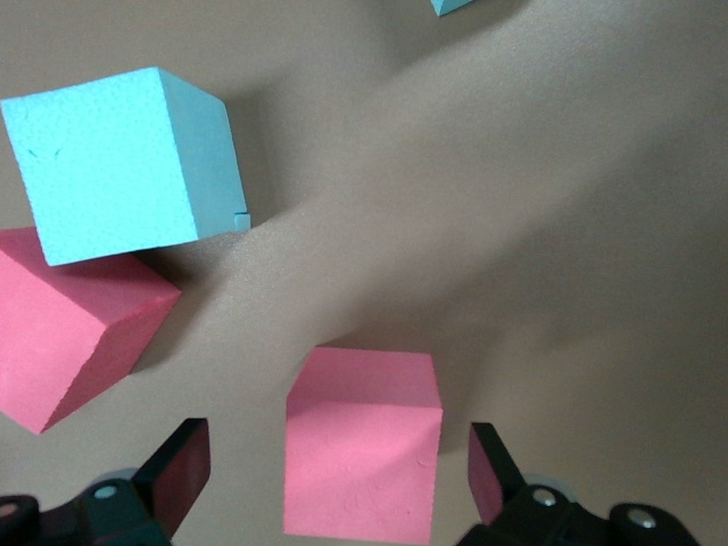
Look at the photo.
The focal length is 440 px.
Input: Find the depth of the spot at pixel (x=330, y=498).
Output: 174 mm
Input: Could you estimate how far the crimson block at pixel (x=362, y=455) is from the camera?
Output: 170 mm
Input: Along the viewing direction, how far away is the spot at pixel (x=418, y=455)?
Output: 168 mm
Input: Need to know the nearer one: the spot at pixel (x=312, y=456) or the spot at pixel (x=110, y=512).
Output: the spot at pixel (x=110, y=512)
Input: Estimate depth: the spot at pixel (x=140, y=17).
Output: 200 mm
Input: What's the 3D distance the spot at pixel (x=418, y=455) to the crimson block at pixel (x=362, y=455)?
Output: 21 mm
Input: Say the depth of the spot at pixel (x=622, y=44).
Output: 190 mm
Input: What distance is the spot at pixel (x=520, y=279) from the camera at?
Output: 212 mm
